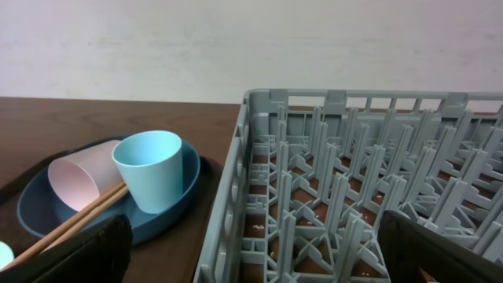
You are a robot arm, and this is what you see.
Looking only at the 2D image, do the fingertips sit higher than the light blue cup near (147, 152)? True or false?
False

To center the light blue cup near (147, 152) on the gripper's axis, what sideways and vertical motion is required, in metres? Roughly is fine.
Left by 0.13 metres, down by 0.07 metres

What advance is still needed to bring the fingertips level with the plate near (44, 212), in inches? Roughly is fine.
About 6 inches

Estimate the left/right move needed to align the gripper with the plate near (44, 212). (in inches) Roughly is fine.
Left by 9 inches

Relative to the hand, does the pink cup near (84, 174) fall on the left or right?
Left

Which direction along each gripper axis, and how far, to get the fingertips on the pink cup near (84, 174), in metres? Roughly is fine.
Left by 0.19 metres, down by 0.09 metres, forward by 0.18 metres

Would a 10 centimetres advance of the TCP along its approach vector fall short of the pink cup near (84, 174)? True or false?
True

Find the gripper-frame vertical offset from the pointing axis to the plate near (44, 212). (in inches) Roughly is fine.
Down by 5 inches

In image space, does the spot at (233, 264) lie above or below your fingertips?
Below

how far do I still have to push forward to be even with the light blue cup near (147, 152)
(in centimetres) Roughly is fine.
About 21 centimetres

